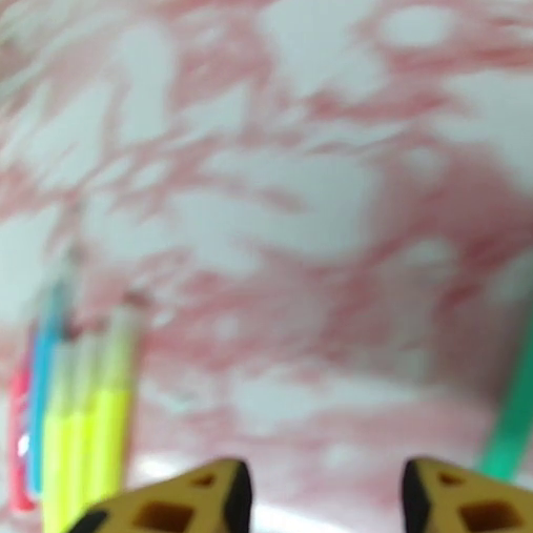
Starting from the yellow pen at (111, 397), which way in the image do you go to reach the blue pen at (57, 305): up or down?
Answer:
Up
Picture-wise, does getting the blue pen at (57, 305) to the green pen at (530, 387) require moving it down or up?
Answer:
Down
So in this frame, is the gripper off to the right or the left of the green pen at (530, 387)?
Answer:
Left
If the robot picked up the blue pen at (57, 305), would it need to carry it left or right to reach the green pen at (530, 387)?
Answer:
Right
